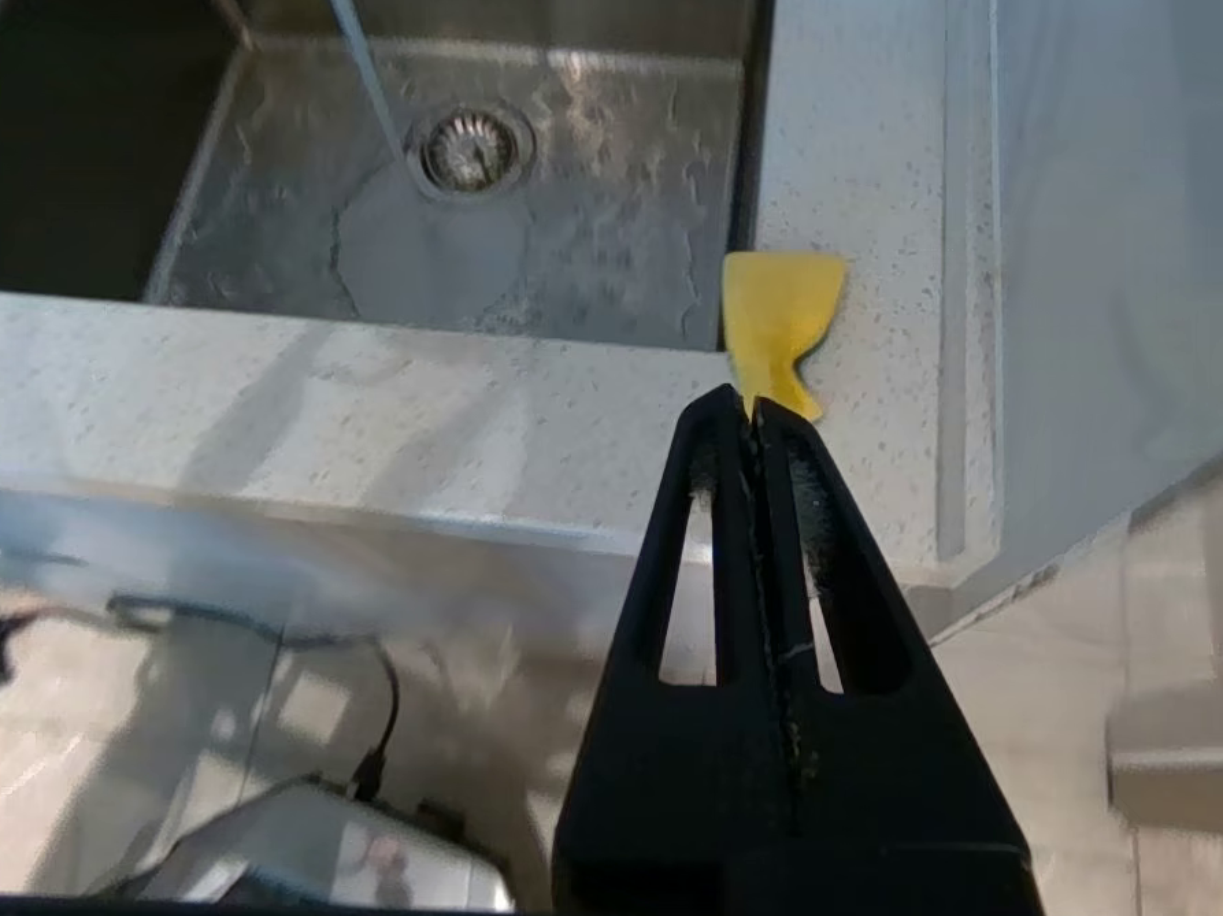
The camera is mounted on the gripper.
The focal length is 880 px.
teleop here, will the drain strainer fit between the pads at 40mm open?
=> no
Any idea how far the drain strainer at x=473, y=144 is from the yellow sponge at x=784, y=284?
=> 421mm
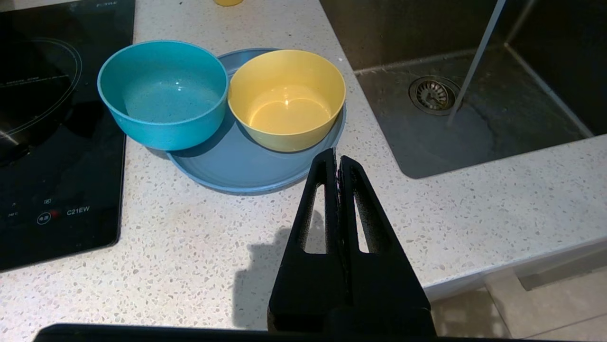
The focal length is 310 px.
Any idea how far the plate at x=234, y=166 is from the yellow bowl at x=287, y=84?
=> 118mm
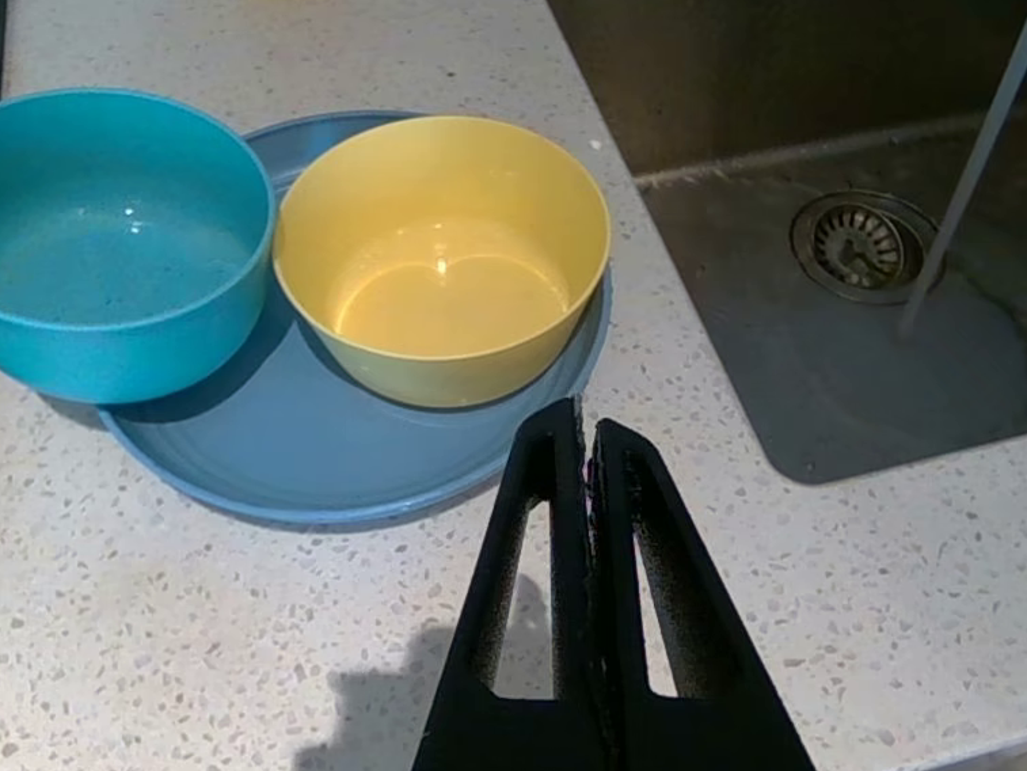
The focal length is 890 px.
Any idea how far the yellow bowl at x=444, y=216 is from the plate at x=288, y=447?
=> 117mm
